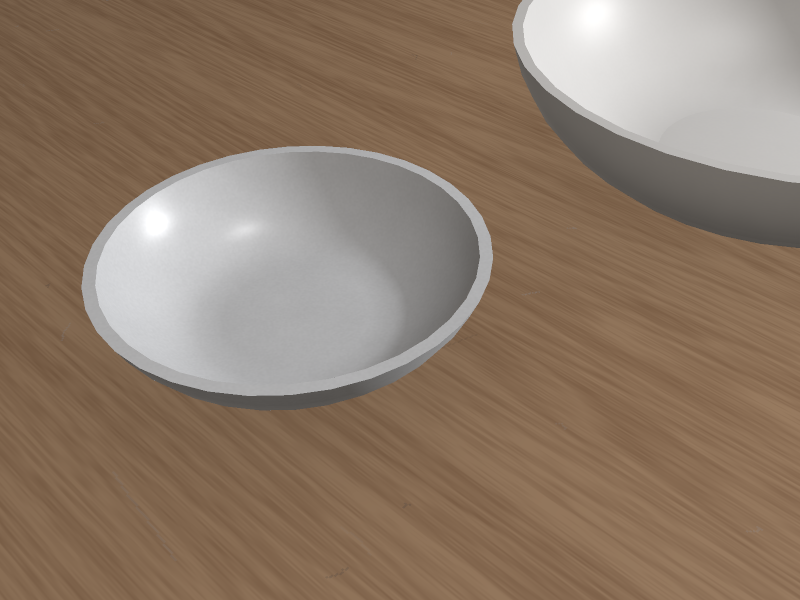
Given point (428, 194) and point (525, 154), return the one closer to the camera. point (428, 194)
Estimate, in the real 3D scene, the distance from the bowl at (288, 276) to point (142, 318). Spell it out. four centimetres
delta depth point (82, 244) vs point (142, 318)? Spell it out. four centimetres
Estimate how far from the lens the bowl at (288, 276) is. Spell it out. twenty-five centimetres
